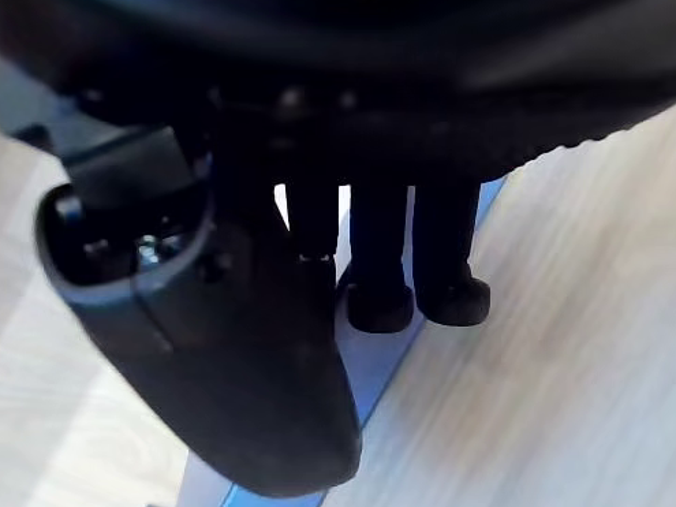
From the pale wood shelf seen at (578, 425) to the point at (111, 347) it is 10.2 cm.
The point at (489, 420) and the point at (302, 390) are 7.6 cm apart.
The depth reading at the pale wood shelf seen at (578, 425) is 9.9 cm.
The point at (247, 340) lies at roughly 6.1 cm from the camera.
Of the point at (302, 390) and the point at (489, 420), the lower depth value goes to the point at (302, 390).
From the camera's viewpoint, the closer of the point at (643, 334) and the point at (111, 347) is the point at (111, 347).
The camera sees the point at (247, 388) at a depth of 6.7 cm.
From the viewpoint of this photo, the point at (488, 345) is 13.6 cm away.
